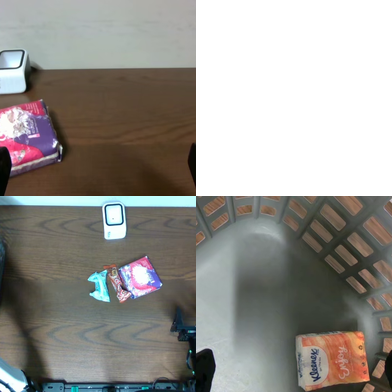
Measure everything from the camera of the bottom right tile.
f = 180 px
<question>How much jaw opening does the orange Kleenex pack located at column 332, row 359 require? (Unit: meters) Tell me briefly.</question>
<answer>The orange Kleenex pack located at column 332, row 359 is roughly 0.051m across.</answer>
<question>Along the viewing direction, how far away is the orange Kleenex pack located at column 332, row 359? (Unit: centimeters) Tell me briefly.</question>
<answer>The orange Kleenex pack located at column 332, row 359 lies at roughly 18.0cm from the camera.</answer>
